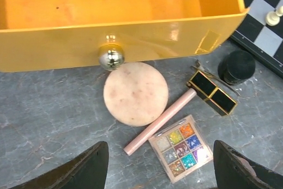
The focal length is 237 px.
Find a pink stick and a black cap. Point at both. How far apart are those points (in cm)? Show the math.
Pink stick: at (160, 122), depth ≈ 32.5 cm
Black cap: at (237, 66), depth ≈ 32.9 cm
Gap in the image plane ≈ 13.3 cm
Depth gap = 32.9 - 32.5 = 0.4 cm
Total distance = sqrt(gap in the image plane^2 + depth gap^2) = sqrt(13.3^2 + 0.4^2) = 13.3 cm
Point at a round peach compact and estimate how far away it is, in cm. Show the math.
Position in the image: (135, 93)
Edges: (103, 94), (168, 94)
Size in pixels = 168 - 103 = 65 px
Physical size ≈ 8.9 cm
Distance = focal length * physical size / size in pixels = 237 * 8.9 / 65 = 32.5 cm
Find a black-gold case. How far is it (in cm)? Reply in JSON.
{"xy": [212, 92], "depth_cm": 33.0}
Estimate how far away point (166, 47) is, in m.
0.218
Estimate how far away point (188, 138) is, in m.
0.333
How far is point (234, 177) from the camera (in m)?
0.103
